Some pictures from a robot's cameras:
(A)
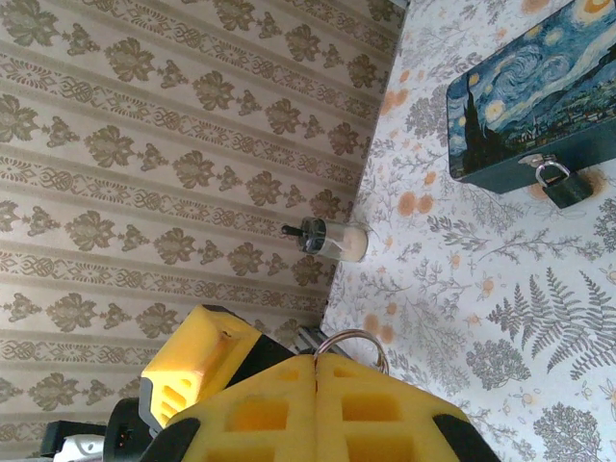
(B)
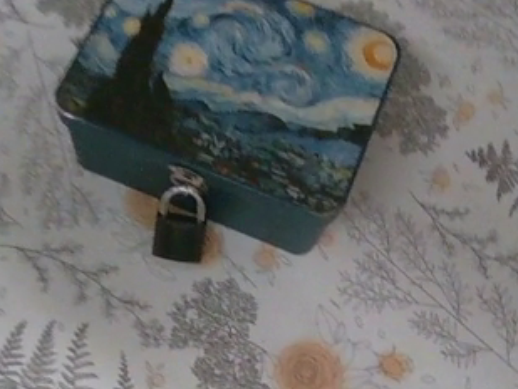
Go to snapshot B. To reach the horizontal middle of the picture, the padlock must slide right.
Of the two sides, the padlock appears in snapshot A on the right.
